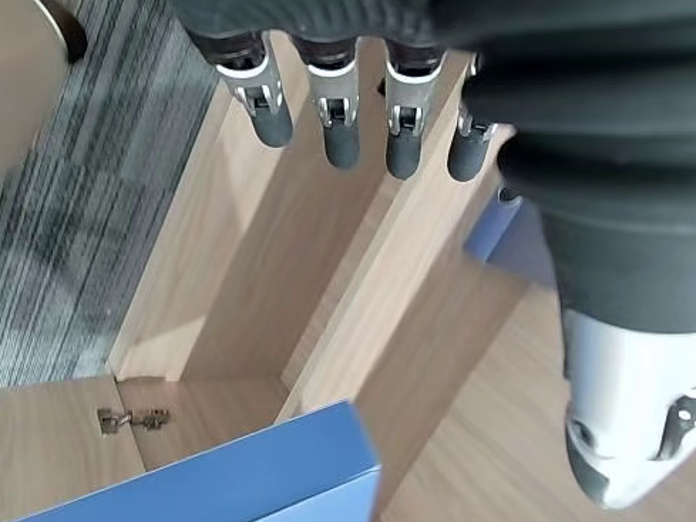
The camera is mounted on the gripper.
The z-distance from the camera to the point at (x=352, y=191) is 83.5 centimetres.
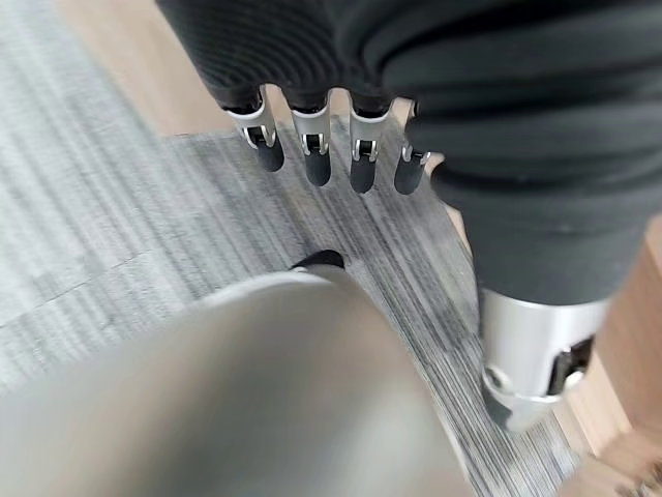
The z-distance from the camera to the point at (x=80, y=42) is 50.4 centimetres.
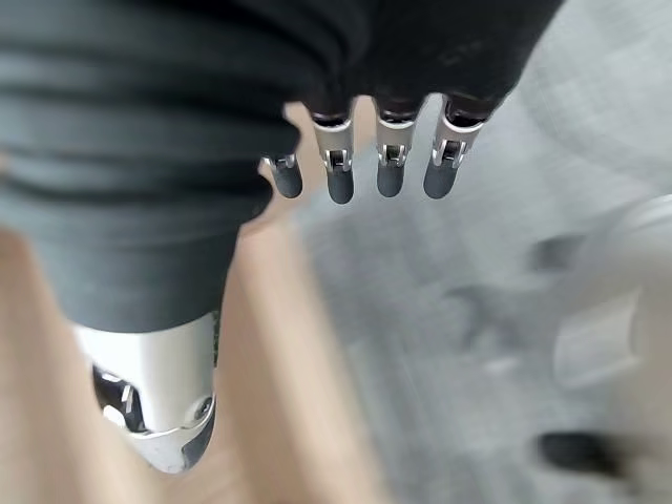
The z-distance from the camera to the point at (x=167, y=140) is 4.8 centimetres.
